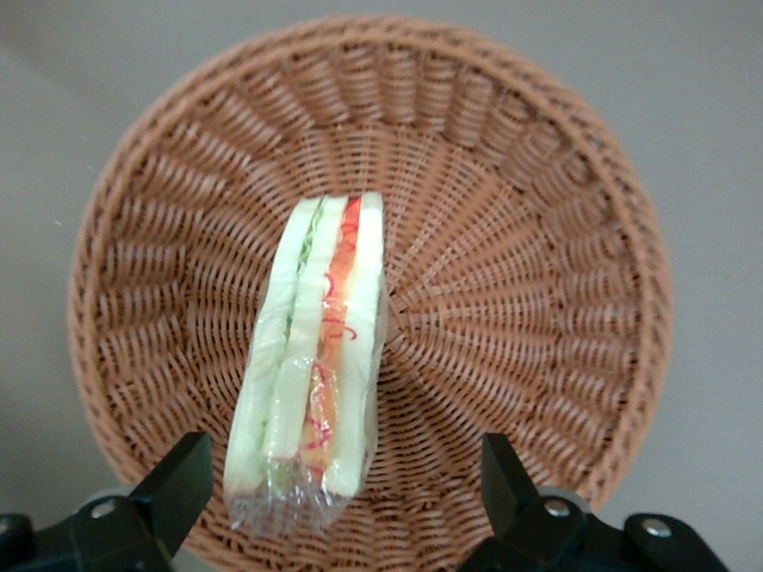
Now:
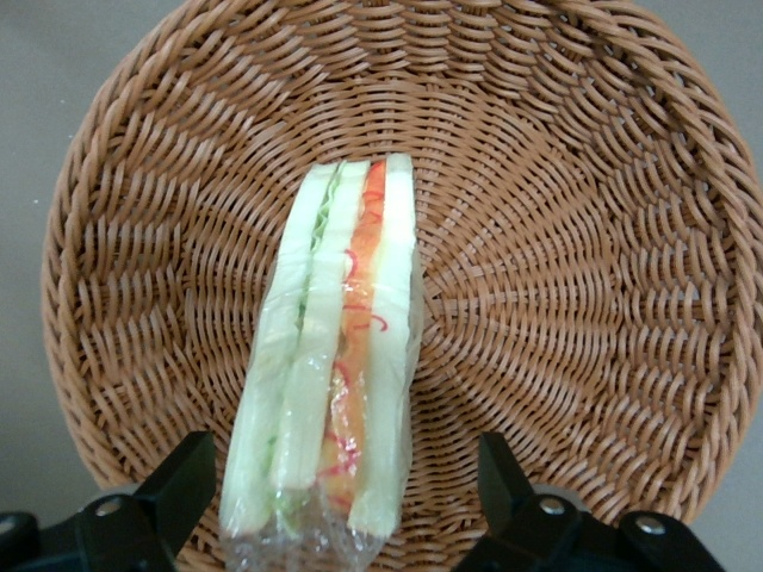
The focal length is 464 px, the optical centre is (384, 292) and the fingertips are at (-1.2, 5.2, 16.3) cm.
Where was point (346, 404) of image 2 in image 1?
[322, 395]
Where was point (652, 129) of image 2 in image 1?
[576, 178]
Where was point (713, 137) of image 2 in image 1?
[622, 188]
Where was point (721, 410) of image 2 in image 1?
[629, 407]
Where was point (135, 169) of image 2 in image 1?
[150, 201]
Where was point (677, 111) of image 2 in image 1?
[593, 167]
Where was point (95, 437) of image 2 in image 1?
[111, 427]
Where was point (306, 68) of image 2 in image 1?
[296, 118]
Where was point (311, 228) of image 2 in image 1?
[298, 254]
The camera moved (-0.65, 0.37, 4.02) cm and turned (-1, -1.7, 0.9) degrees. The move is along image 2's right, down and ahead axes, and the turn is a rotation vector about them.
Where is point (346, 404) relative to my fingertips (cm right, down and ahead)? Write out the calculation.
In image 1: (322, 395)
Lens distortion: small
Without the rotation = (322, 395) rotated by (1, 1.7, -0.9) degrees = (338, 387)
Disparity in y = 387 − 404 = -17 px
Pixels from centre = 387 − 292 = 95 px
Depth = (focal length × move down − pixels from centre × move ahead) / disparity = (464 × 0.37 − 95 × 4.02) / (-17) = (171.68 − 381.9) / (-17) = -210.22 / (-17) = 12.4 cm
Right of the camera = (x − centre x) × depth / focal length = (346 − 384) × 12.4 / 464 = -1.0 cm
Down from the camera = (y − centre y) × depth / focal length = (404 − 292) × 12.4 / 464 = 3.0 cm
Offset = (right, down, depth) − fingertips = (-1.0, 3.0, 12.4) − (-1.2, 5.2, 16.3) = (0.2, -2.2, -3.9) cm
Would closing now pinch that exact spot? no
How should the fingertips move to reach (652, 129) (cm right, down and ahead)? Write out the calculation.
In image 1: (576, 178)
Lens distortion: small
Without the rotation = (576, 178) rotated by (1, 1.7, -0.9) degrees = (591, 165)
Disparity in x = 591 − 652 = -61 px
Pixels from centre = 591 − 384 = 207 px
Depth = (focal length × move right − pixels from centre × move ahead) / disparity = (464 × (-0.65) − 207 × 4.02) / (-61) = (-301.6 − 832.14) / (-61) = -1133.74 / (-61) = 18.6 cm
Right of the camera ≈ 10.9 cm
Down from the camera ≈ -6.6 cm
Offset = (right, down, depth) − fingertips = (10.9, -6.6, 18.6) − (-1.2, 5.2, 16.3) = (12.1, -11.8, 2.3) cm
Would closing now pinch that exact spot? no
